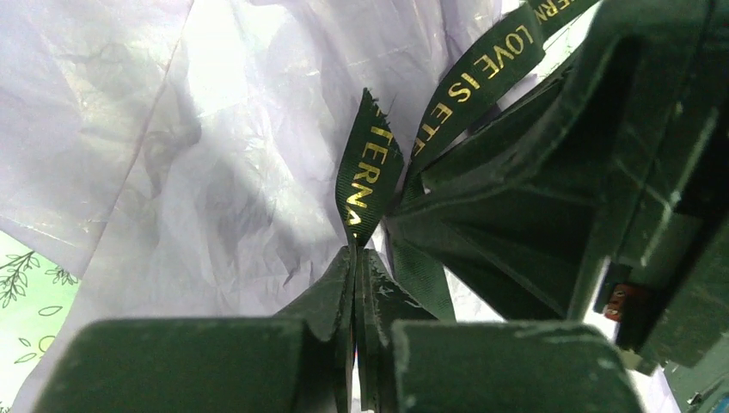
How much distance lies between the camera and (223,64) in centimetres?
14.0

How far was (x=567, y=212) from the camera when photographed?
86 millimetres

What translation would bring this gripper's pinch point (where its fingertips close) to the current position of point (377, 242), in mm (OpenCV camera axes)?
(7, -5, 10)

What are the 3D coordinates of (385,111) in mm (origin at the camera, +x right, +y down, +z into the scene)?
(8, -42, 159)

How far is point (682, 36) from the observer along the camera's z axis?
0.165ft

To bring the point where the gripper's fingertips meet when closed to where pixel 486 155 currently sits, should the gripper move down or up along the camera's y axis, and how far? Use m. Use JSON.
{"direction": "up", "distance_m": 0.040}

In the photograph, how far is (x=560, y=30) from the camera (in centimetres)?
21.6

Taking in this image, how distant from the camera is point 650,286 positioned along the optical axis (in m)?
0.09

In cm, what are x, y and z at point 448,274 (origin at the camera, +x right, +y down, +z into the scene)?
(4.0, 3.1, 18.1)

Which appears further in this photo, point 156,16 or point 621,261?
point 156,16

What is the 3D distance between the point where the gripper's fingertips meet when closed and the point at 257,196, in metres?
0.05

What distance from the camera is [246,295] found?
153mm

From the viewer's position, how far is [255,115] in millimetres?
148

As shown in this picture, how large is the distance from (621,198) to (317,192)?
11.3cm

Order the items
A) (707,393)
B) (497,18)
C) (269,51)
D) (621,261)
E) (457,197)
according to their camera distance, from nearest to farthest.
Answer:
1. (621,261)
2. (457,197)
3. (269,51)
4. (497,18)
5. (707,393)

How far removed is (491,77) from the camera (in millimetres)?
164

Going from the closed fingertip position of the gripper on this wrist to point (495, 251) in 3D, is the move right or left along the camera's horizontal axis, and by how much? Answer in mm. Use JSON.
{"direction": "right", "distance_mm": 41}

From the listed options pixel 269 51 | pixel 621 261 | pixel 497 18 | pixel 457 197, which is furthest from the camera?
pixel 497 18

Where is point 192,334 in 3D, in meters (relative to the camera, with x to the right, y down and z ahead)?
(-0.015, 0.011, 0.032)

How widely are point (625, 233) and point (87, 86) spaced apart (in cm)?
16.6

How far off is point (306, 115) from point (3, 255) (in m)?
0.14

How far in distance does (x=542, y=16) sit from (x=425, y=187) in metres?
0.12

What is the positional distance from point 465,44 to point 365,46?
4.7cm

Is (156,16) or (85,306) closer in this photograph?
(156,16)

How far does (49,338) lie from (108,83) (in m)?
0.11

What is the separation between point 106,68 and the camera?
0.422 ft
